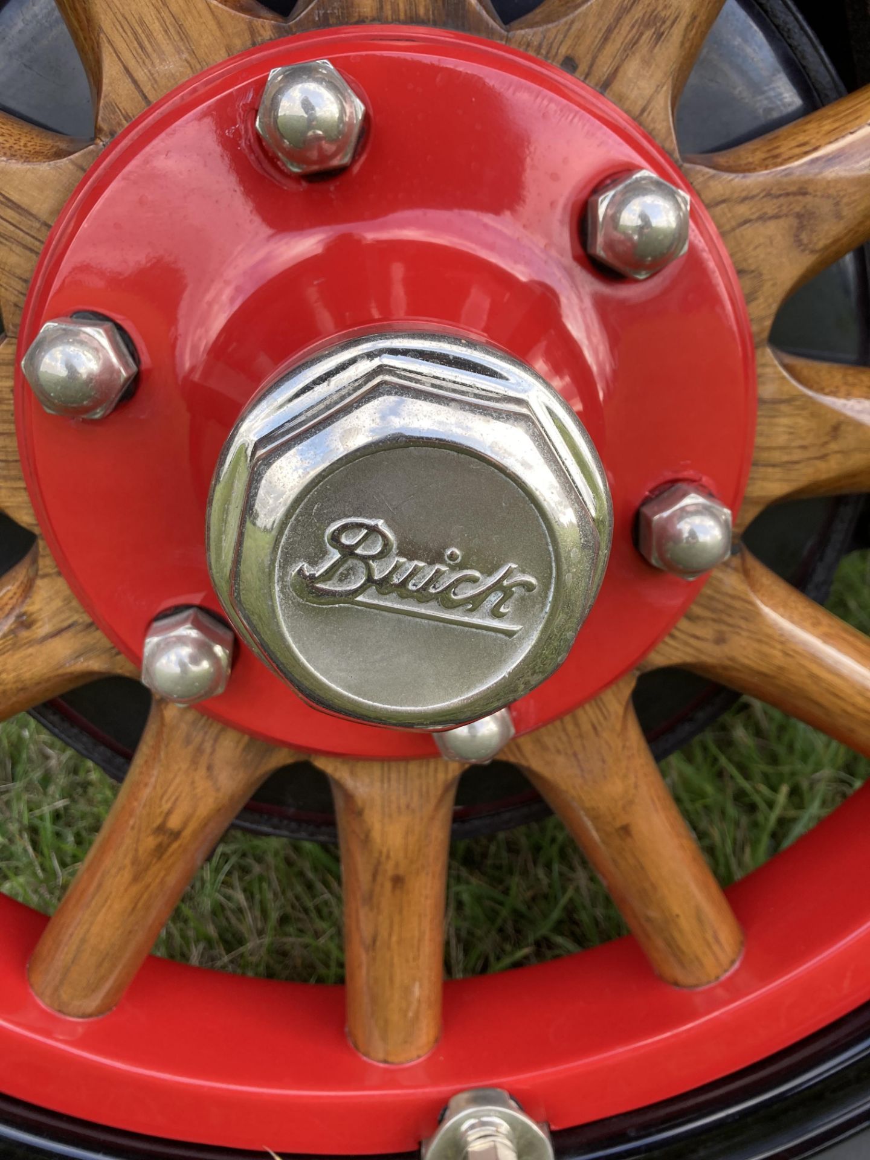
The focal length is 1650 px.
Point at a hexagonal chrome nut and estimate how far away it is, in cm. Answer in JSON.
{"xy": [409, 528], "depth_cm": 34.0}
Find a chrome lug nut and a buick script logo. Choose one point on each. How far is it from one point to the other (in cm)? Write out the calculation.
Chrome lug nut: at (79, 368), depth ≈ 35.2 cm
Buick script logo: at (407, 580), depth ≈ 34.5 cm
Offset across the image ≈ 8.3 cm
Depth offset = 35.2 − 34.5 = 0.7 cm
Distance = √(offset across the image² + depth offset²) = √(8.3² + 0.7²) = 8.3 cm
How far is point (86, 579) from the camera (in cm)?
39.9
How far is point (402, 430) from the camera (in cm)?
32.9
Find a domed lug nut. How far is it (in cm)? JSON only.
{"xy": [310, 118], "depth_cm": 33.9}
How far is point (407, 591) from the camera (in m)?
0.347
